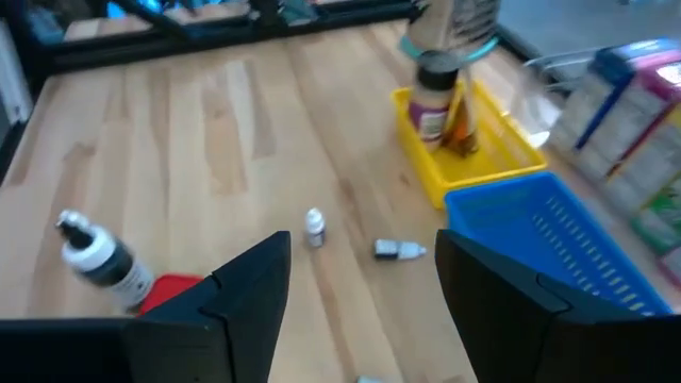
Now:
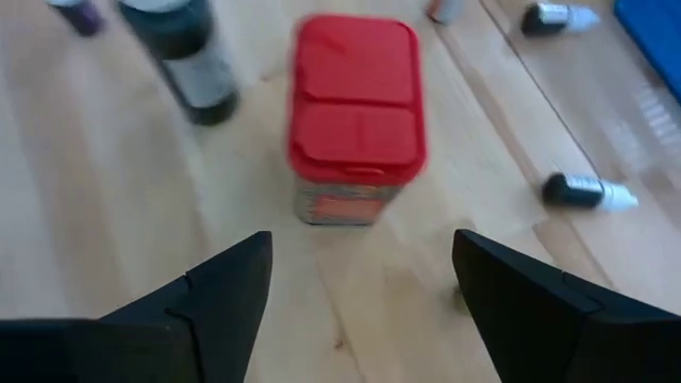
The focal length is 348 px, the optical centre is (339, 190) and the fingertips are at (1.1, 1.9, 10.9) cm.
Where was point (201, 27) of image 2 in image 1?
[124, 264]
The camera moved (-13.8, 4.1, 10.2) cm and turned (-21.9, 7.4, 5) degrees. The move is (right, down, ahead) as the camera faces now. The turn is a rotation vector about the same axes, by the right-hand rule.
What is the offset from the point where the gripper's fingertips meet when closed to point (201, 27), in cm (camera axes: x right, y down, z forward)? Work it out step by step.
Same point in image 1: (124, 264)
Lens distortion: small
Corrected for the turn = (124, 264) rotated by (21.9, -7.4, -5) degrees = (63, 152)
Shift in x = 63 - 201 = -138 px
Pixels from centre = 63 - 339 = -276 px
Depth = (focal length · move right - pixels from centre · move ahead) / shift = (348 · (-13.8) - (-276) · 10.2) / (-138) = (-4802.4 - (-2815.2)) / (-138) = -1987.2 / (-138) = 14.4 cm
Right of the camera = (x - centre x) · depth / focal length = (201 - 339) · 14.4 / 348 = -5.7 cm
Down from the camera = (y - centre y) · depth / focal length = (27 - 190) · 14.4 / 348 = -6.7 cm
From the fingertips = (right, down, depth) - fingertips = (-5.7, -6.7, 14.4) - (1.1, 1.9, 10.9) = (-6.8, -8.6, 3.5) cm
Between the fingers? no
